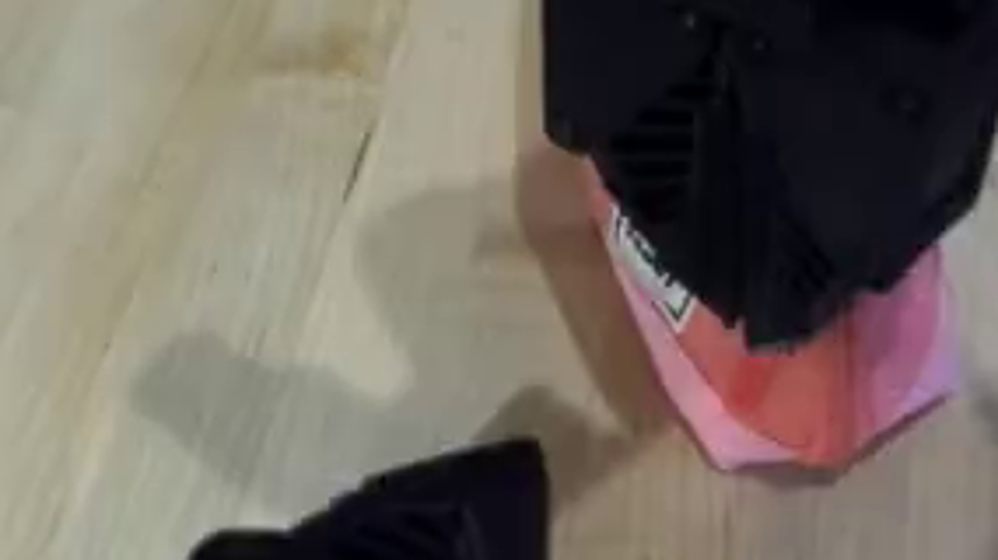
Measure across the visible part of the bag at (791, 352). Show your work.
Actual span ≈ 9.0 cm
Endpoints: (635, 325), (955, 381)
Apparent span = √((955 - 635)² + (381 - 325)²) = 325 px
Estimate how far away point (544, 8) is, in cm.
25.6
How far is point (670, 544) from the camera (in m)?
0.349
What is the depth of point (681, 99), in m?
0.256
